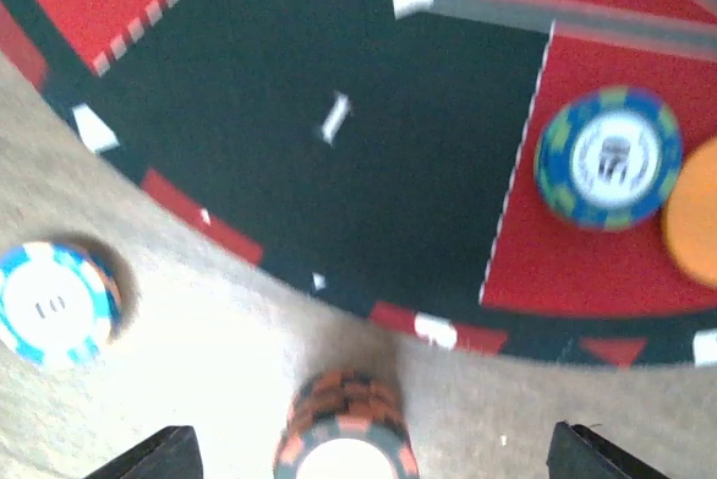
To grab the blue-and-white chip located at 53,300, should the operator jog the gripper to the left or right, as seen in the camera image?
Left
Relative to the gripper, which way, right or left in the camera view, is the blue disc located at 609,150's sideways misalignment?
Right
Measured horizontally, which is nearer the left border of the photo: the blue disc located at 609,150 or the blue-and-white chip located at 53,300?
The blue-and-white chip
